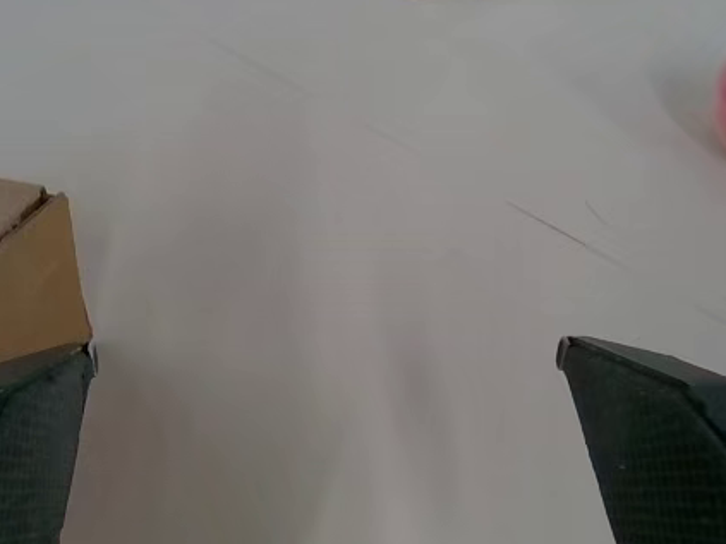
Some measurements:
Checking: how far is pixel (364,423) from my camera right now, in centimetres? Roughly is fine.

Approximately 18 centimetres.

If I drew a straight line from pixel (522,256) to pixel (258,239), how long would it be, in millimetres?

That's roughly 90 millimetres.

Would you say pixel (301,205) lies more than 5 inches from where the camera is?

Yep.

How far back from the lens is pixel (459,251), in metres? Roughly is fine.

The camera is 0.24 metres from pixel (459,251).

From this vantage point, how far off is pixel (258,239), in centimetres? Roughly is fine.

Roughly 23 centimetres from the viewpoint.

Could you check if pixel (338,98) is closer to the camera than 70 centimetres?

Yep.

